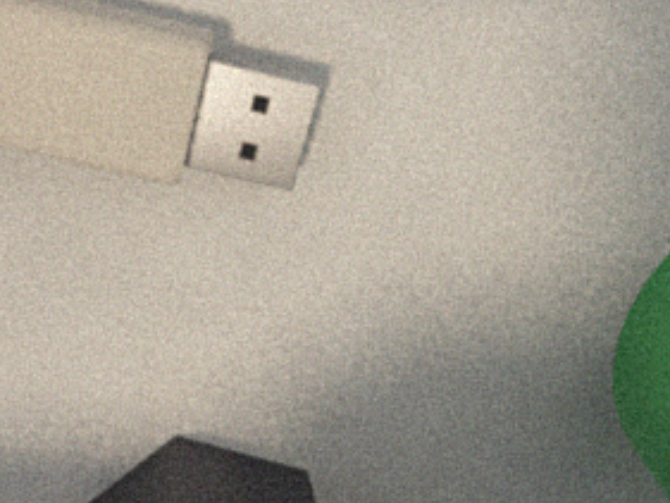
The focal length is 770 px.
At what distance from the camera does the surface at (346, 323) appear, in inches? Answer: 3.9in
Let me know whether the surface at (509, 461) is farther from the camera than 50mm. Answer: yes
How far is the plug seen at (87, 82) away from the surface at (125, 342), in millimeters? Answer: 37mm
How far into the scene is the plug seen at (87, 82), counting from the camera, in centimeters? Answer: 7.3cm
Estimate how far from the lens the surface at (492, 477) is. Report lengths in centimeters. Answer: 11.1cm
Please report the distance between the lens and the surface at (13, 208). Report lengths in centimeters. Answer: 8.8cm
